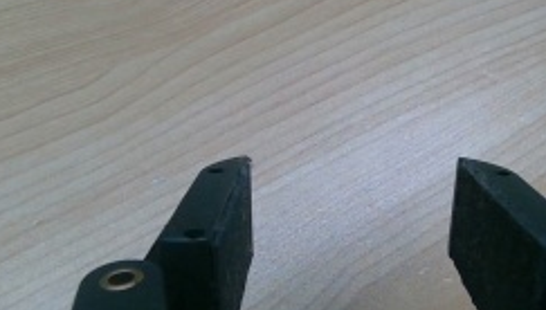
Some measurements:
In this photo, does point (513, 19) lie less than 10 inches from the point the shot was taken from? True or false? True
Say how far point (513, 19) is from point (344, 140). 3.8 inches
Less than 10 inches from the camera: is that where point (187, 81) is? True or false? True
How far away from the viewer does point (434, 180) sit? 6.2 inches
